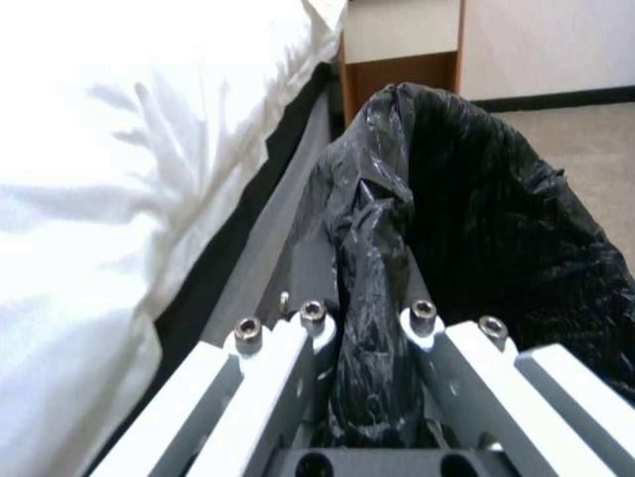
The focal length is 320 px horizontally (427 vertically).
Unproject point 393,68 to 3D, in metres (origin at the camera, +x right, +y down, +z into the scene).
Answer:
(0.320, -0.509, 1.308)

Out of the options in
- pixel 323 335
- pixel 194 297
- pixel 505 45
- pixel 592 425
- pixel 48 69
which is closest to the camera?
pixel 592 425

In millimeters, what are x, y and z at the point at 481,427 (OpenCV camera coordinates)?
(36, 32, 70)

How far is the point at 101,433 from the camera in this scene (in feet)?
0.780

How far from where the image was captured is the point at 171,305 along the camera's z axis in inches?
15.77

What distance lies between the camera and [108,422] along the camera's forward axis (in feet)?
0.804

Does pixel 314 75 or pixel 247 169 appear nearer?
pixel 247 169

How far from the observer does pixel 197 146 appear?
0.376m

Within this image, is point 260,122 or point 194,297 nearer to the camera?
point 194,297

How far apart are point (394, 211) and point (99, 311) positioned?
21.9cm

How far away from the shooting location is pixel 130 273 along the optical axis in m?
0.256

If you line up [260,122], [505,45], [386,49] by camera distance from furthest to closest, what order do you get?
[505,45], [386,49], [260,122]

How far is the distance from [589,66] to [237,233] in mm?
1462

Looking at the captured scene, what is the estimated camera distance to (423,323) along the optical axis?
0.288 feet

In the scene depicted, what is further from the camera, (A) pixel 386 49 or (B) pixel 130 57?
(A) pixel 386 49

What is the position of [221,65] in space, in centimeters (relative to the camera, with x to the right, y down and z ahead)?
(-12.1, -16.5, 41.7)

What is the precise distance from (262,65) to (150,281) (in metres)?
0.337

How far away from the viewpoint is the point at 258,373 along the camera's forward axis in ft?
0.247

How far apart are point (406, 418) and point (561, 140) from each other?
1.403m

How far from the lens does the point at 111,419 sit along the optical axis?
24.7 centimetres

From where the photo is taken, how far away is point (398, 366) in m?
0.083

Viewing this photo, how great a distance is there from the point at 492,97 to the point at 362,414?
1.558 meters

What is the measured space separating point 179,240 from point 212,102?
0.442ft
